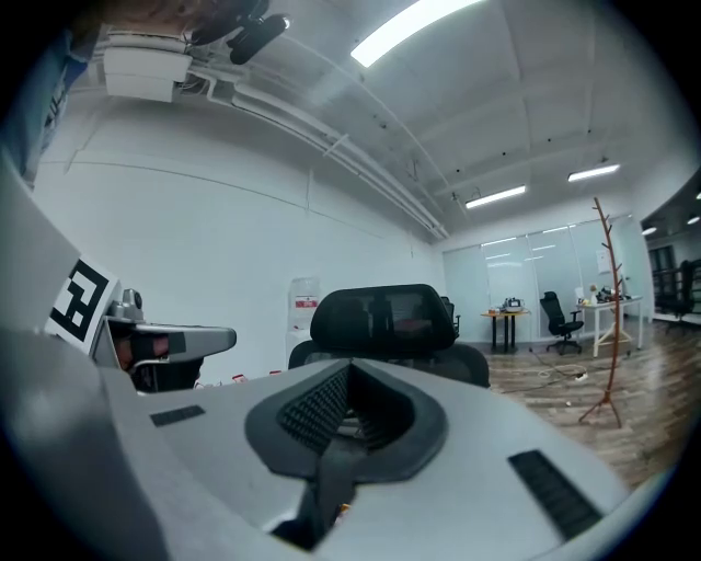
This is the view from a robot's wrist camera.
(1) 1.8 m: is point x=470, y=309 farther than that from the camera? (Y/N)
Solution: Y
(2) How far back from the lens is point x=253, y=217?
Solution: 1.32 m from the camera.
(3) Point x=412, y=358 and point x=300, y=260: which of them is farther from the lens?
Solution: Point x=300, y=260 is more distant.
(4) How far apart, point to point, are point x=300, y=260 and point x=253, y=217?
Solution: 0.60 m
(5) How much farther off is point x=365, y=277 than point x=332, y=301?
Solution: That's about 1.76 m.
